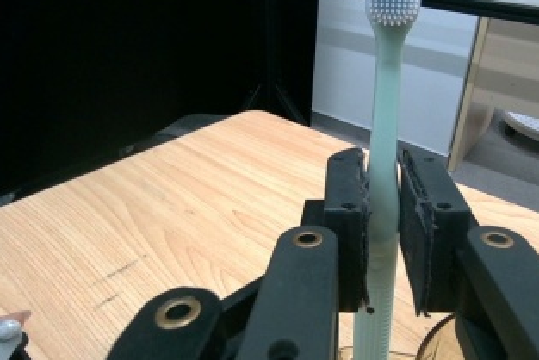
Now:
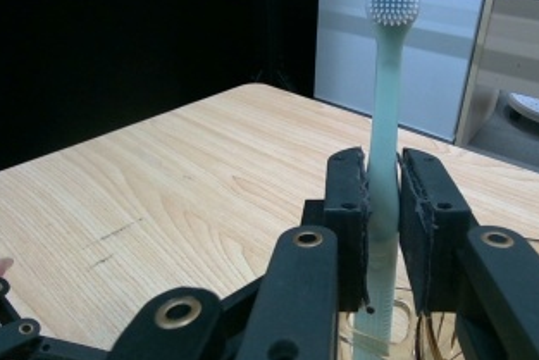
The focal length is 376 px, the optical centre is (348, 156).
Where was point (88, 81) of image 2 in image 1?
[88, 95]
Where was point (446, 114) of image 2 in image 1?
[442, 130]
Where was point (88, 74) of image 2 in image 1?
[88, 88]
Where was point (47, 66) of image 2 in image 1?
[48, 80]
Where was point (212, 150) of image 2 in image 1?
[213, 183]
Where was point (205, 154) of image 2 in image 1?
[207, 186]
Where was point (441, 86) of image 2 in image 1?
[437, 103]
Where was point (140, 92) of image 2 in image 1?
[139, 105]
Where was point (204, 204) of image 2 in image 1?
[205, 240]
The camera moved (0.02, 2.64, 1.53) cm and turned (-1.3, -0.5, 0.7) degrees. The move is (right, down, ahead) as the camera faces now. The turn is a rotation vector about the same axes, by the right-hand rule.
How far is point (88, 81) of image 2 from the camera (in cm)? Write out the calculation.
Same point in image 1: (88, 95)
Lens distortion: small
With the camera's turn undone = (88, 95) rotated by (1.3, 0.5, -0.7) degrees = (91, 90)
Disparity in y = 90 - 81 = 9 px, too small to triangulate
Depth by eye ~ 123.9 cm
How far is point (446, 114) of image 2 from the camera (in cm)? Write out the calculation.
Same point in image 1: (442, 130)
Lens distortion: small
With the camera's turn undone = (442, 130) rotated by (1.3, 0.5, -0.7) degrees = (445, 120)
Disparity in y = 120 - 114 = 6 px, too small to triangulate
Depth by eye ~ 157.8 cm
